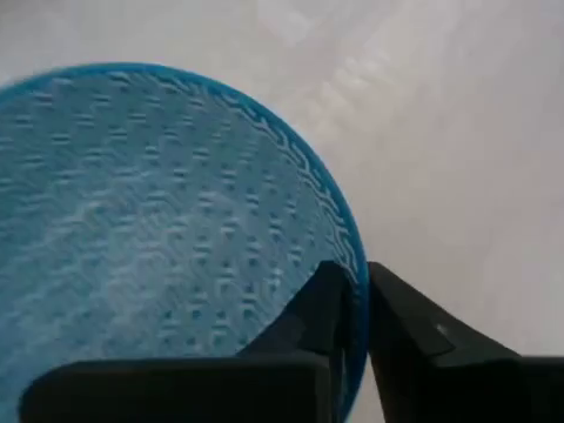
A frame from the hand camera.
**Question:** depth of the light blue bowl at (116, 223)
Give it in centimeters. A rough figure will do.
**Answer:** 13 centimeters

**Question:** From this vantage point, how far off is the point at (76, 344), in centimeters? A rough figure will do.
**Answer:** 13 centimeters

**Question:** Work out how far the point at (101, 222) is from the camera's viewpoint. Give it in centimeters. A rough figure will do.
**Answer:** 13 centimeters

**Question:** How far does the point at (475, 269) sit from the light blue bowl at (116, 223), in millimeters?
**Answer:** 144 millimeters

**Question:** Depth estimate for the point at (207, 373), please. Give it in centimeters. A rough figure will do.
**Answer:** 4 centimeters

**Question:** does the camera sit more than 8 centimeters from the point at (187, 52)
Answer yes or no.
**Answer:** yes

